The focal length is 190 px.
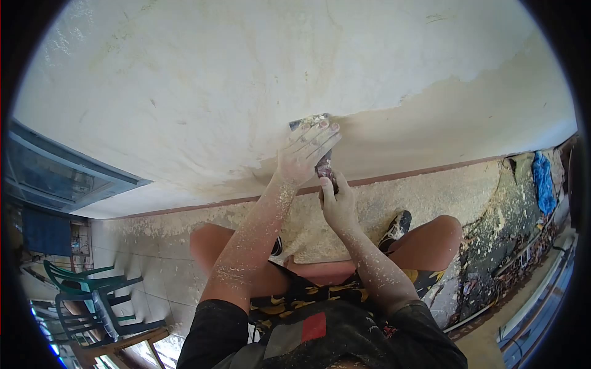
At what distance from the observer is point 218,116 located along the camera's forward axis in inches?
9.68

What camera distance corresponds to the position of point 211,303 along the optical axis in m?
0.217

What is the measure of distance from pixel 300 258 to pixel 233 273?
0.566 m

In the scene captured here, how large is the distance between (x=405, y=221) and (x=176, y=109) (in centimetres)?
84.8

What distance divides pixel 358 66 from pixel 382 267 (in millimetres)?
332

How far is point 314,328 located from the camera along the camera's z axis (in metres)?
0.226

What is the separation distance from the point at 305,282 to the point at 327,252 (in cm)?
33.7

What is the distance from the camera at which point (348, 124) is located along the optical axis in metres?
0.320

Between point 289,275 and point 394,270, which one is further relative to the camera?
point 289,275

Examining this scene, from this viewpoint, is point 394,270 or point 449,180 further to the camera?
point 449,180

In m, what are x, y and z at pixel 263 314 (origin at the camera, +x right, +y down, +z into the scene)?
(-0.082, 0.326, 0.391)

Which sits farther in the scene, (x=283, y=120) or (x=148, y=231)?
(x=148, y=231)

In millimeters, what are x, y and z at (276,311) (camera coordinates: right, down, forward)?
(-48, 312, 391)

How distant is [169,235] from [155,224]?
17.5cm

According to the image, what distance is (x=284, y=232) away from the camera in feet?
2.761

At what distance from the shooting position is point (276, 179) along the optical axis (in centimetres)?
34.9

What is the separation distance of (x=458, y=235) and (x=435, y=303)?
662 mm

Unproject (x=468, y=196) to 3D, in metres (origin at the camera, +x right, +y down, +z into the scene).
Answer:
(0.914, 0.060, 0.686)

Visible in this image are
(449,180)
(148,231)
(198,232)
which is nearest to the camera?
(198,232)

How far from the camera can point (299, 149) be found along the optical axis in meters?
0.295

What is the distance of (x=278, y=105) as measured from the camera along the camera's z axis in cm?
24.5

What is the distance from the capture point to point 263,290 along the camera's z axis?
0.394m

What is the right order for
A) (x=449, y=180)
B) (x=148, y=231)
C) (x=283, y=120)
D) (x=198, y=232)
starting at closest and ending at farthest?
1. (x=283, y=120)
2. (x=198, y=232)
3. (x=449, y=180)
4. (x=148, y=231)
